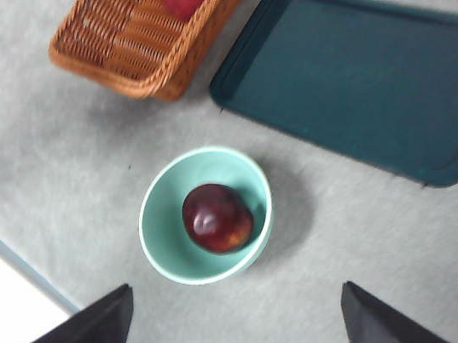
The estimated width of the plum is five centimetres.
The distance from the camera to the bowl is thirty-six centimetres.
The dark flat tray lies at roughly thirty-six centimetres from the camera.
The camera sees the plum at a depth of thirty-one centimetres.
